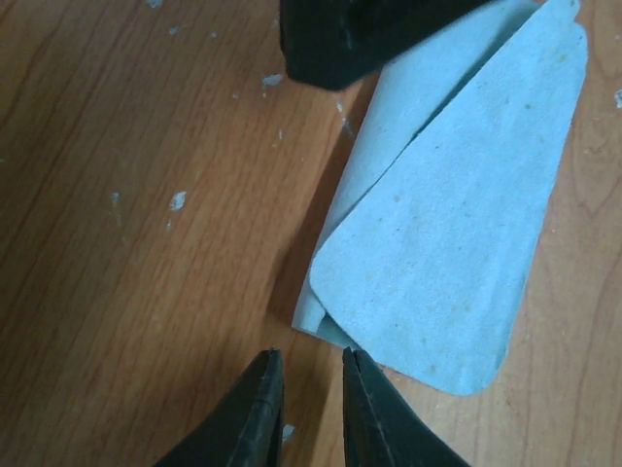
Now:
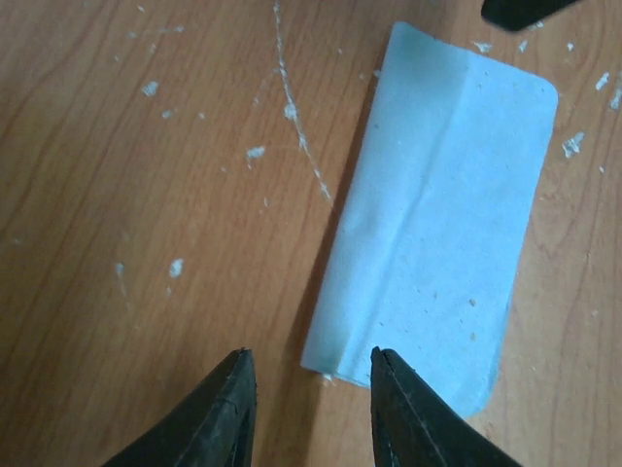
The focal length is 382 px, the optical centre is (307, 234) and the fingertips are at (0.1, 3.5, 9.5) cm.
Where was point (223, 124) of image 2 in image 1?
[236, 45]
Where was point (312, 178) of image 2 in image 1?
[334, 112]
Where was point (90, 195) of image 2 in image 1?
[86, 113]
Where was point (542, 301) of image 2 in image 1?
[578, 262]
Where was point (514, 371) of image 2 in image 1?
[542, 335]
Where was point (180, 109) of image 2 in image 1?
[189, 26]
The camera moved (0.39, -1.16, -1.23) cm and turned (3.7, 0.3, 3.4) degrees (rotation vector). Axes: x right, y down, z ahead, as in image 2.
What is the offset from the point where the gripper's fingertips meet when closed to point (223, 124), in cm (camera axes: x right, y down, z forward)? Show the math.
Same point in image 1: (236, 45)
Lens distortion: small
Corrected for the turn = (236, 45) rotated by (-3.7, -0.3, -3.4) degrees = (226, 79)
Shift in y = 79 − 124 = -45 px
Pixels from centre = 79 − 234 = -155 px
Depth = (focal length × move down − pixels from centre × move ahead) / shift = (382 × (-1.16) − (-155) × (-1.23)) / (-45) = (-443.12 − 190.65) / (-45) = -633.77 / (-45) = 14.1 cm
Right of the camera = (x − centre x) × depth / focal length = (223 − 307) × 14.1 / 382 = -3.1 cm
Down from the camera = (y − centre y) × depth / focal length = (124 − 234) × 14.1 / 382 = -4.1 cm
Offset = (right, down, depth) − fingertips = (-3.1, -4.1, 14.1) − (0.1, 3.5, 9.5) = (-3.2, -7.6, 4.6) cm
Between the fingers? no
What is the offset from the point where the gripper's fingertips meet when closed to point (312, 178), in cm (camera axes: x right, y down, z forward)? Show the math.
Same point in image 1: (334, 112)
Lens distortion: small
Corrected for the turn = (334, 112) rotated by (-3.7, -0.3, -3.4) degrees = (325, 137)
Shift in y = 137 − 178 = -41 px
Pixels from centre = 137 − 234 = -97 px
Depth = (focal length × move down − pixels from centre × move ahead) / shift = (382 × (-1.16) − (-97) × (-1.23)) / (-41) = (-443.12 − 119.31) / (-41) = -562.43 / (-41) = 13.7 cm
Right of the camera = (x − centre x) × depth / focal length = (312 − 307) × 13.7 / 382 = 0.2 cm
Down from the camera = (y − centre y) × depth / focal length = (178 − 234) × 13.7 / 382 = -2.0 cm
Offset = (right, down, depth) − fingertips = (0.2, -2.0, 13.7) − (0.1, 3.5, 9.5) = (0.1, -5.5, 4.2) cm
Between the fingers? no
